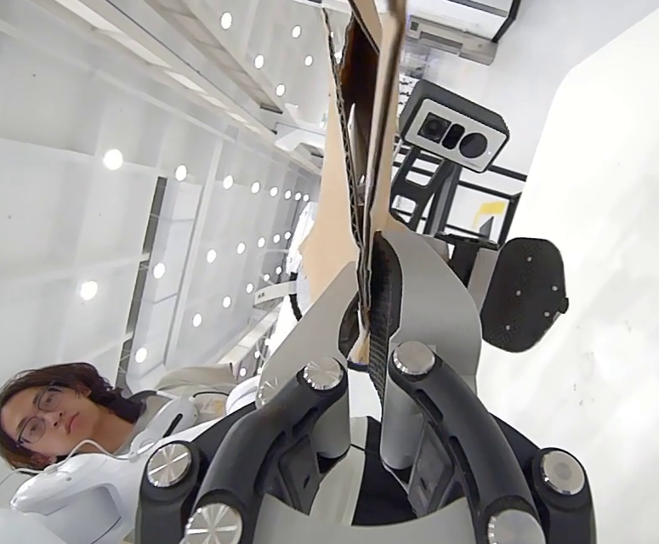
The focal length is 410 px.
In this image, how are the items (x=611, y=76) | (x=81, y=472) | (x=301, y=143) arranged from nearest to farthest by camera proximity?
(x=611, y=76), (x=81, y=472), (x=301, y=143)

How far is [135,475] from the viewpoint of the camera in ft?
1.826

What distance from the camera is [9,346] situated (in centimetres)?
379.5

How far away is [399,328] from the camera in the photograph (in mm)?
97

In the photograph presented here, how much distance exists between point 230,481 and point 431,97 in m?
0.233

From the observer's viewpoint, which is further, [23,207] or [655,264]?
[23,207]

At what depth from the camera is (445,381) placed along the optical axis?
0.080 meters

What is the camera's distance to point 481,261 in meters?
0.220

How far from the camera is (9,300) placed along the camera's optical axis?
3.712m

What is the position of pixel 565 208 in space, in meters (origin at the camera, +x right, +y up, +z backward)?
(0.322, 0.087, -0.522)

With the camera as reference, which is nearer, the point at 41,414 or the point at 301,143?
the point at 41,414

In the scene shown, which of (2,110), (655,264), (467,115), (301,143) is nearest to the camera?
(467,115)

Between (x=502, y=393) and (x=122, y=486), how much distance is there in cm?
52.1

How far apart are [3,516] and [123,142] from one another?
4628mm

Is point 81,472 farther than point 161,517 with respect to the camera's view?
Yes

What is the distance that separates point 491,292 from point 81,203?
4678 mm

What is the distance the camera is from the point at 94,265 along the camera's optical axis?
4.443 metres

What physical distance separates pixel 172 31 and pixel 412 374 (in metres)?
5.167

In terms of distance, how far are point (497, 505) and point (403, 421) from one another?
30 mm

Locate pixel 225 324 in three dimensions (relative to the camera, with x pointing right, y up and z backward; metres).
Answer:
(-1.662, -0.819, -6.723)

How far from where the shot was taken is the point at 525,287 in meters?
0.199

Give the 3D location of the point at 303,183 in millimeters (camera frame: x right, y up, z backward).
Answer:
(-517, 1565, -7313)

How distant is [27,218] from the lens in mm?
3680
